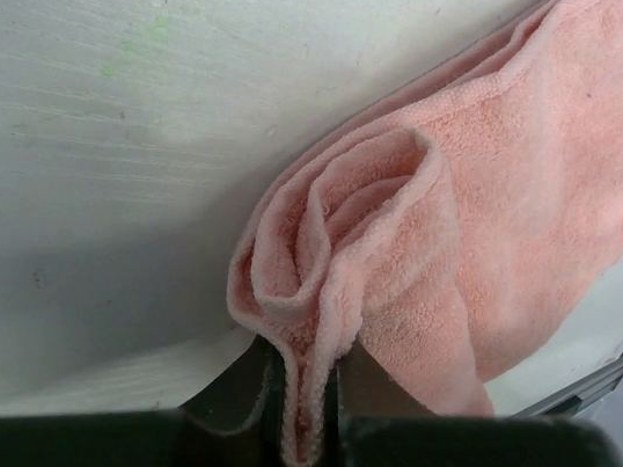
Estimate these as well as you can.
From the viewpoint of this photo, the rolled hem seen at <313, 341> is 10.5 centimetres away.
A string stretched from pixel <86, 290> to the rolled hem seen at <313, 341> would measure 6.0 centimetres.
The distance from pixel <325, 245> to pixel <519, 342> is 17.0 centimetres.
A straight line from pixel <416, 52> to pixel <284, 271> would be 8.0 centimetres long.
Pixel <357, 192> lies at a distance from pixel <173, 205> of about 5.0 centimetres.
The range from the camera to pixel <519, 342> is 23.4 centimetres.
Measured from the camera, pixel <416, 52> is 14.0 centimetres away.
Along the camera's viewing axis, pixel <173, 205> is 12.0 centimetres out.
